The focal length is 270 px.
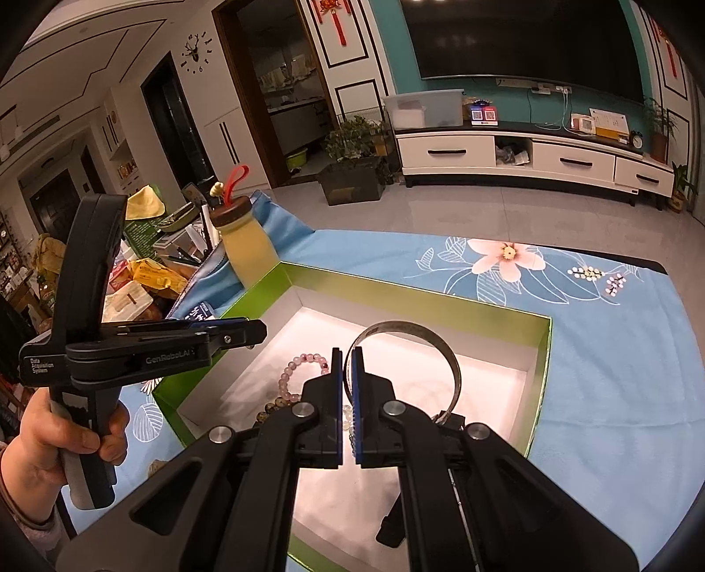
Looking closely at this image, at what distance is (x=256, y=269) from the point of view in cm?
36.9

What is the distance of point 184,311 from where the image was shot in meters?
0.349

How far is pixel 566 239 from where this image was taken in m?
0.949

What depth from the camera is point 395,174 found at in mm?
1771

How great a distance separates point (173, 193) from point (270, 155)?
176.8 cm

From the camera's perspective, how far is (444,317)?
211 millimetres

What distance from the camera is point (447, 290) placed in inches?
11.92

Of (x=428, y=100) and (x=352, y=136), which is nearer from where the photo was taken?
(x=428, y=100)

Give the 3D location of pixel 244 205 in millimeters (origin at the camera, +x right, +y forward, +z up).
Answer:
(-137, 329, 108)

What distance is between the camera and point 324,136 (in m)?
3.306

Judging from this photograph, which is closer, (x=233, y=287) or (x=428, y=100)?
(x=233, y=287)

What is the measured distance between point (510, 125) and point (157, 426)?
1.944 meters

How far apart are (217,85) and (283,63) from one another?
1689 millimetres

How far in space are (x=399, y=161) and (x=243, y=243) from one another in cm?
169.2

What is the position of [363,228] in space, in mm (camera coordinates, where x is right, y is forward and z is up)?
(82, 1433, 312)

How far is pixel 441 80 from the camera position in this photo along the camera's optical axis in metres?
1.320

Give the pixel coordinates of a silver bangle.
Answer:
[450,356]

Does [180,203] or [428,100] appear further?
[180,203]
